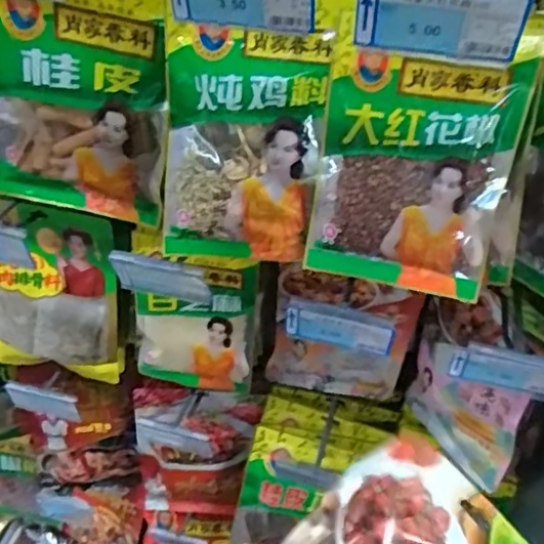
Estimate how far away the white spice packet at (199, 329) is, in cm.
60.2
